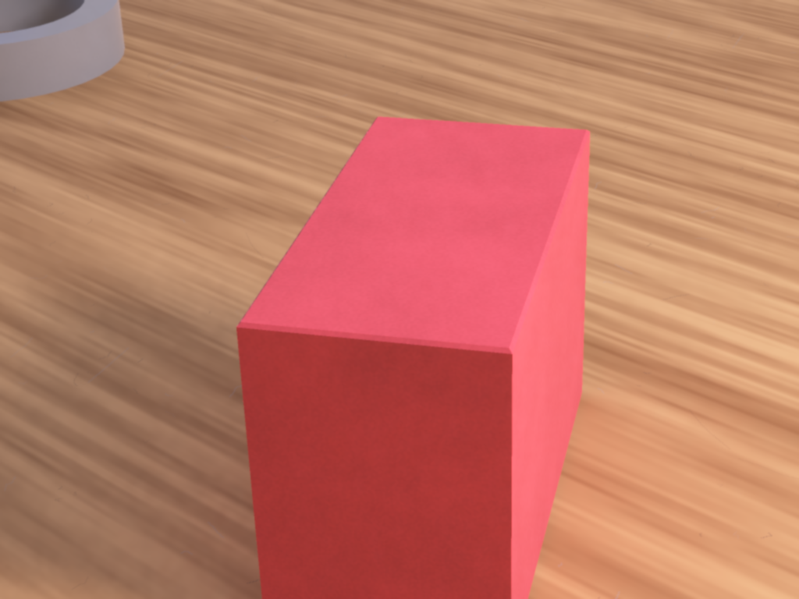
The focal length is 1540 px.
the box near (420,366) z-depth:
29.7cm.
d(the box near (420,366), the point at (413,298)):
1.8cm.
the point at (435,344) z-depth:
29.4cm.
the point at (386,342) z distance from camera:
29.6cm.
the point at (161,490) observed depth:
38.8cm.
